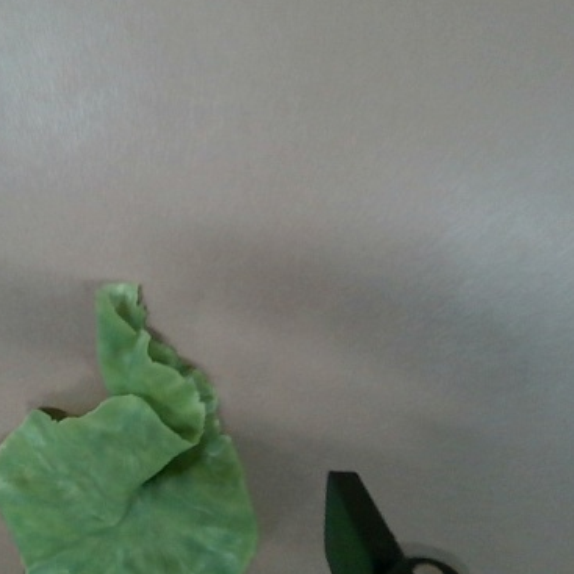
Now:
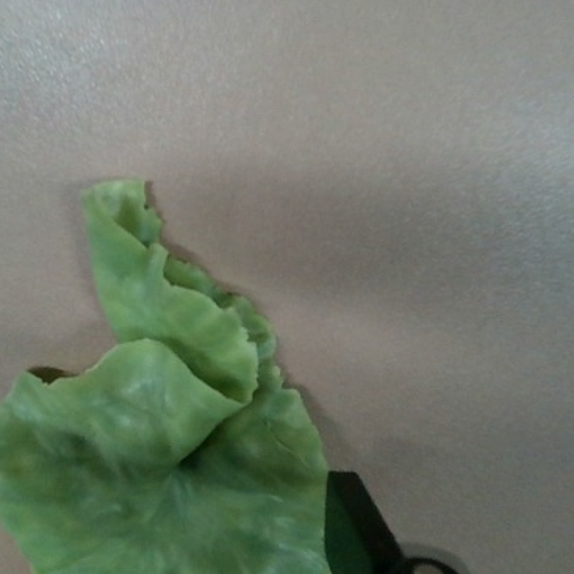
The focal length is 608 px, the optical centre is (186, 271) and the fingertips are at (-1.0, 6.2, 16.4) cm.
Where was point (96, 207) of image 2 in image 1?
[104, 302]
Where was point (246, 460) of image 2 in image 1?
[190, 484]
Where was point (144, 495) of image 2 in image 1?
[116, 504]
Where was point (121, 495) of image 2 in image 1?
[99, 504]
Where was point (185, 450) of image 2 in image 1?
[149, 474]
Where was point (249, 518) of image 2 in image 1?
[188, 526]
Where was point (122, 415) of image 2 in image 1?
[108, 446]
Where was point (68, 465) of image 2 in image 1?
[62, 480]
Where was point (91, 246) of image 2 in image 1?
[97, 328]
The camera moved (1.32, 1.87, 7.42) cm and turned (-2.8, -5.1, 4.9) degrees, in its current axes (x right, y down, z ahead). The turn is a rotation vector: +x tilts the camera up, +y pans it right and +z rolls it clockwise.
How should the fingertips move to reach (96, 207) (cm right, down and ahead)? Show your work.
In image 1: (104, 302)
Lens distortion: small
With the camera's turn undone = (104, 302) rotated by (2.8, 5.1, -4.9) degrees = (160, 277)
Disparity in y = 277 - 207 = 70 px
Pixels from centre = 277 - 271 = 6 px
Depth = (focal length × move down - pixels from centre × move ahead) / disparity = (608 × 1.87 - 6 × 7.42) / 70 = (1136.96 - 44.52) / 70 = 1092.44 / 70 = 15.6 cm
Right of the camera = (x - centre x) × depth / focal length = (96 - 186) × 15.6 / 608 = -2.3 cm
Down from the camera = (y - centre y) × depth / focal length = (207 - 271) × 15.6 / 608 = -1.6 cm
From the fingertips = (right, down, depth) - fingertips = (-2.3, -1.6, 15.6) - (-1.0, 6.2, 16.4) = (-1.3, -7.8, -0.8) cm
Between the fingers? no
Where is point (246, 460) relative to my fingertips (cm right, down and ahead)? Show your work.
In image 1: (190, 484)
Lens distortion: small
With the camera's turn undone = (190, 484) rotated by (2.8, 5.1, -4.9) degrees = (261, 449)
Disparity in x = 261 - 246 = 15 px
Pixels from centre = 261 - 186 = 75 px
Depth = (focal length × move right - pixels from centre × move ahead) / disparity = (608 × 1.32 - 75 × 7.42) / 15 = (802.56 - 556.5) / 15 = 246.06 / 15 = 16.4 cm
Right of the camera = (x - centre x) × depth / focal length = (246 - 186) × 16.4 / 608 = 1.6 cm
Down from the camera = (y - centre y) × depth / focal length = (460 - 271) × 16.4 / 608 = 5.1 cm
From the fingertips = (right, down, depth) - fingertips = (1.6, 5.1, 16.4) - (-1.0, 6.2, 16.4) = (2.6, -1.1, 0.0) cm
Between the fingers? maybe
